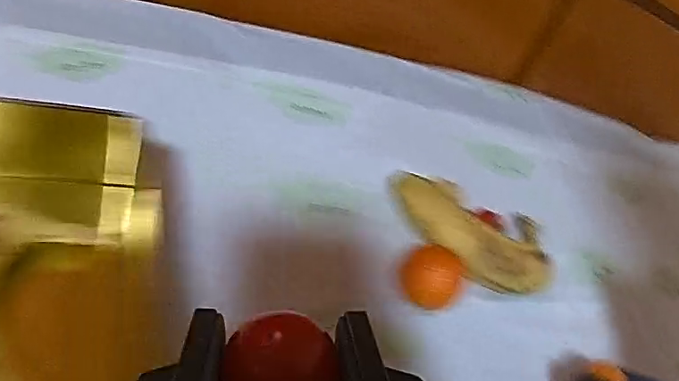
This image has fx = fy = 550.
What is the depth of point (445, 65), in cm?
53.7
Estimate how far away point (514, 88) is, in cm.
54.7
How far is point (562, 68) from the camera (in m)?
0.549
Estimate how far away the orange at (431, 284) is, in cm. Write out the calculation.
True span ≈ 3.6 cm
Edges: (431, 244), (431, 309)
Span in pixels = 309 - 244 = 65 px
Distance from the camera = focal length · true span / span in pixels = 550 · 3.6 / 65 = 30.5 cm
